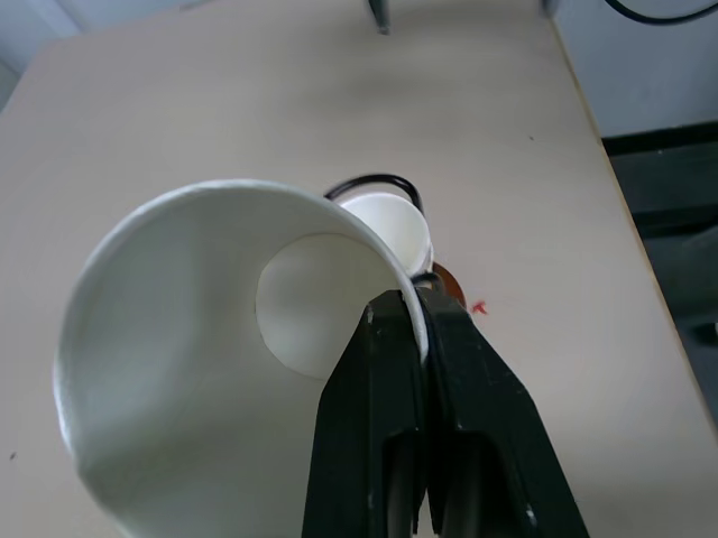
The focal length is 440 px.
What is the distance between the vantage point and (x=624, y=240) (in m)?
0.34

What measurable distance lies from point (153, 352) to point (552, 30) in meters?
0.51

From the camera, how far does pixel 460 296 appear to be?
340 millimetres

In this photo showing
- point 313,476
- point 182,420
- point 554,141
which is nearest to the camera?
point 313,476

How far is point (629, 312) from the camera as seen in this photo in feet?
1.04

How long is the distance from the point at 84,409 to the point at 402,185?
219 millimetres

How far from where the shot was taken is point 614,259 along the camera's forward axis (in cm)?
33.6

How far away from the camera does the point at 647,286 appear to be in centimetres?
32.2

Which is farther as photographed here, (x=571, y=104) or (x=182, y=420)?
(x=571, y=104)

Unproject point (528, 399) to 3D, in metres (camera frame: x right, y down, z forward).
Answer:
(0.024, 0.018, 0.063)

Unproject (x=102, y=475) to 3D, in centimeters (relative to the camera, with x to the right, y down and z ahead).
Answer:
(-4.6, 3.6, 7.8)

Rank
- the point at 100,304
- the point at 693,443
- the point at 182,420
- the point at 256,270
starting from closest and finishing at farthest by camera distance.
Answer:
the point at 100,304, the point at 182,420, the point at 256,270, the point at 693,443

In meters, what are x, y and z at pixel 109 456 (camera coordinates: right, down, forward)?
(-0.046, 0.034, 0.080)

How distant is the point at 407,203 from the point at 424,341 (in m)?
0.20

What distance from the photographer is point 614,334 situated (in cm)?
31.3

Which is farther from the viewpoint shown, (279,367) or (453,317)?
(279,367)

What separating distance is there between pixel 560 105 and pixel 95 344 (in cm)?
44.0

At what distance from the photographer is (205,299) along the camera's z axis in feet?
0.39

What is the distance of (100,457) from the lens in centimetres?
7.9

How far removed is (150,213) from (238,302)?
67 millimetres

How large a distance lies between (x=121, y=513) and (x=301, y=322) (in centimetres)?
7.7

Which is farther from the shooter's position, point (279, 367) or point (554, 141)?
point (554, 141)

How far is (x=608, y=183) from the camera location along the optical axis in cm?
36.7
